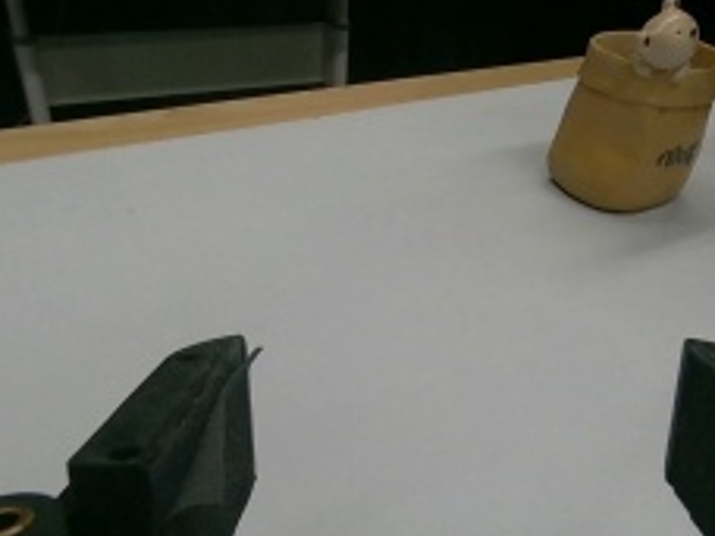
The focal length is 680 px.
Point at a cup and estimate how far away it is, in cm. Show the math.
Pixel: (641, 126)
Edge pixels: (578, 80), (704, 128)
Size in the image = sqrt((704 - 578)^2 + (128 - 80)^2) = 135 px
Actual size: about 7.2 cm
Distance = focal length * actual size / size in the image = 680 * 7.2 / 135 = 36.3 cm
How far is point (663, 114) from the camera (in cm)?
34.5
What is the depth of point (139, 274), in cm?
29.4
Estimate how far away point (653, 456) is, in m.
0.240
